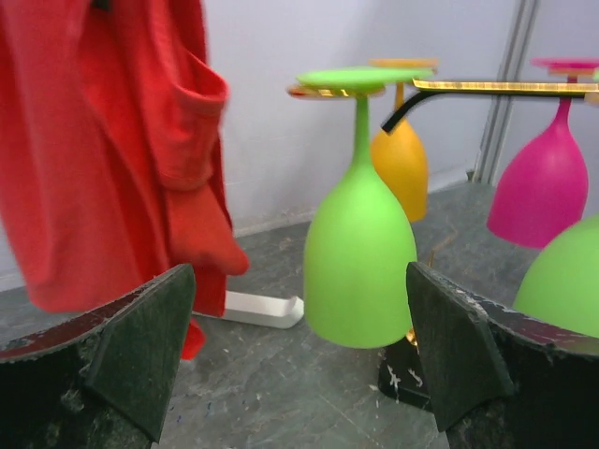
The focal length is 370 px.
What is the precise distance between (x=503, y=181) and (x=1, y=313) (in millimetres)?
605

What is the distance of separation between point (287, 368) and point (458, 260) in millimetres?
309

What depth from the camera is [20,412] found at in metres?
0.059

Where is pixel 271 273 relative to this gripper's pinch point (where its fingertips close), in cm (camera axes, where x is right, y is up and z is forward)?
(-4.4, -5.0, 36.3)

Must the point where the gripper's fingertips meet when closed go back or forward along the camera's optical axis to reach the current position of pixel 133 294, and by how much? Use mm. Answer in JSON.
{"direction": "back", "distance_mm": 39}

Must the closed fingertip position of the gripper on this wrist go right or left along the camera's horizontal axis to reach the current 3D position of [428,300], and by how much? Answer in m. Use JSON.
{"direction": "right", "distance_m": 0.043}

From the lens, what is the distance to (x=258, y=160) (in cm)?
56.2

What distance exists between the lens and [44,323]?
16.95 inches

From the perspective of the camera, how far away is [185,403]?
33.9 centimetres

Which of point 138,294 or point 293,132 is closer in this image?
point 138,294

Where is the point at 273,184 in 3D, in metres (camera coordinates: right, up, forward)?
(-0.051, 0.063, 0.594)

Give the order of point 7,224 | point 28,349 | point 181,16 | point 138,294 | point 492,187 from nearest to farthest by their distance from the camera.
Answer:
point 28,349 → point 138,294 → point 181,16 → point 7,224 → point 492,187

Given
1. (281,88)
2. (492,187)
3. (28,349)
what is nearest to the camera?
(28,349)

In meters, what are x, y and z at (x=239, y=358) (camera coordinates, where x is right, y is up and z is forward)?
(-0.070, -0.143, 0.385)

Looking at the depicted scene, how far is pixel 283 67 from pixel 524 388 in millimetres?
521

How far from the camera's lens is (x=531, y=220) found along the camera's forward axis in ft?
1.143

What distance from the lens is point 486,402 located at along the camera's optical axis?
83mm

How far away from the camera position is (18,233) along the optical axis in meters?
0.320

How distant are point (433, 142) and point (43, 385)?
2.498 feet

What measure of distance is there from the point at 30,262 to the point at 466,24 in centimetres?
73.0

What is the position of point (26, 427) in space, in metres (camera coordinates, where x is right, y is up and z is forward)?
(-0.047, -0.035, 0.062)

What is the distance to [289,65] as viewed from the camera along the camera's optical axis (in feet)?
1.709

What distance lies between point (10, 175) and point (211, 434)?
27.6 centimetres

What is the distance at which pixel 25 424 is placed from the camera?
61 millimetres

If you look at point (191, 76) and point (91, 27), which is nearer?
point (91, 27)

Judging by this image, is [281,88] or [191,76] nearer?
[191,76]

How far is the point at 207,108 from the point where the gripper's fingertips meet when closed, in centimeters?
10.0
